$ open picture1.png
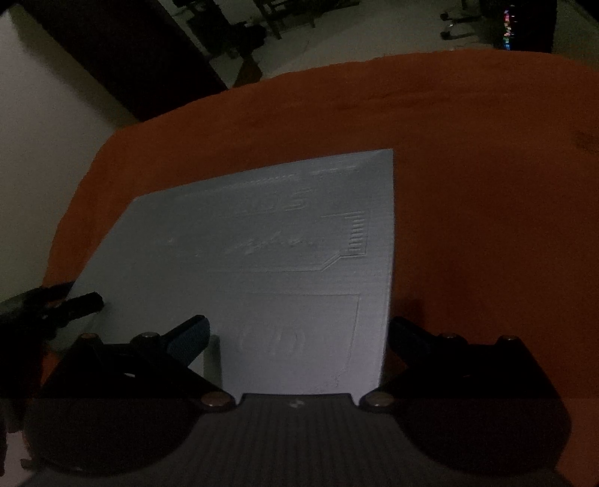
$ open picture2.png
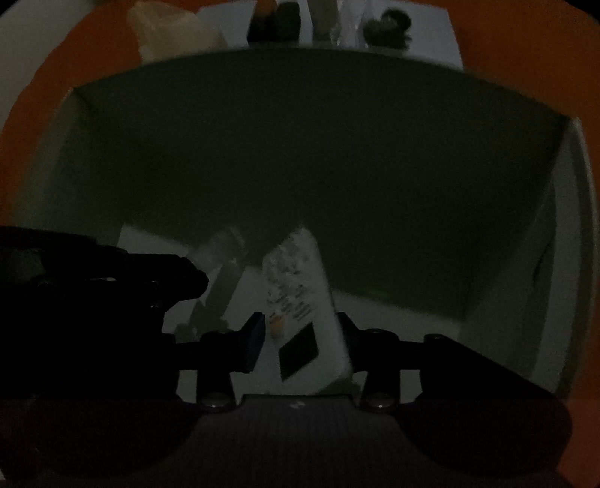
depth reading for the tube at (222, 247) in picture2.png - 9.6 inches
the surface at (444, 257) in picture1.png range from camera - 7.9 inches
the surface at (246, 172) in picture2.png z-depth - 9.6 inches
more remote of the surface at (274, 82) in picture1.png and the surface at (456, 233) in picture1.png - the surface at (274, 82) in picture1.png
